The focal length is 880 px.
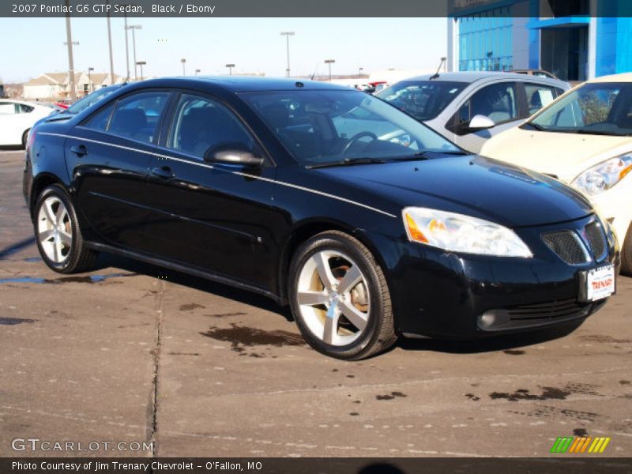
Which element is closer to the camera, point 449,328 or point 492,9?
point 449,328

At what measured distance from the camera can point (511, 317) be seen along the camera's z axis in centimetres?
469

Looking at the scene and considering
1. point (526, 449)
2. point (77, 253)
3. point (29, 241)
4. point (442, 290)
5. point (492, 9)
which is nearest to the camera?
point (526, 449)

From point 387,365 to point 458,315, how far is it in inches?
23.3

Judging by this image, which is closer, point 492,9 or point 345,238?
point 345,238

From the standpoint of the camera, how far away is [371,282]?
478 centimetres

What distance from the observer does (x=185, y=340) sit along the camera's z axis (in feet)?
17.9

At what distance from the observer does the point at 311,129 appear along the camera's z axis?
18.8 ft

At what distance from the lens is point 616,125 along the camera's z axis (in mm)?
7660

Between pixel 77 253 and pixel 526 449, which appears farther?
pixel 77 253

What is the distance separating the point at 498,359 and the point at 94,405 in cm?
226

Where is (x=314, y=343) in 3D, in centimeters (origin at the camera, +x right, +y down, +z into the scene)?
(-1, 62, 517)

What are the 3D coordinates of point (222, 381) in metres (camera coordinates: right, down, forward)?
(-0.50, 0.78, 4.72)

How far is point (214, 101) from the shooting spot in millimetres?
5887

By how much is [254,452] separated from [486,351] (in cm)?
194

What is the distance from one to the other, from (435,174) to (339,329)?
1.10 m

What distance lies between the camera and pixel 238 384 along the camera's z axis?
15.4 feet

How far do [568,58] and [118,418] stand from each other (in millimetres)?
49351

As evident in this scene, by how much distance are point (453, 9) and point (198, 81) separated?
5730 cm

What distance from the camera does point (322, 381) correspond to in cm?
472

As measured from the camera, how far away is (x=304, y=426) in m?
4.09

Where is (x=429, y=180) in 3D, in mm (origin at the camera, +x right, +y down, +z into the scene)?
(664, -331, 5172)

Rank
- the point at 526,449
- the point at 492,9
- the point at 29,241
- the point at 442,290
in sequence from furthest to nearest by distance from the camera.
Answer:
the point at 492,9, the point at 29,241, the point at 442,290, the point at 526,449
